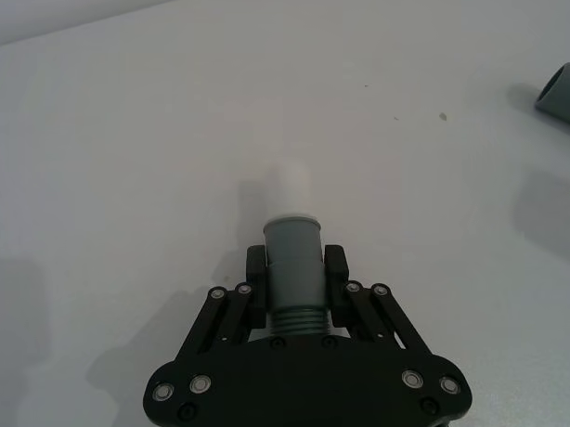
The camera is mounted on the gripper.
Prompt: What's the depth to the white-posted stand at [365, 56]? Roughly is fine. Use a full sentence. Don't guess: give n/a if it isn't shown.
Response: n/a

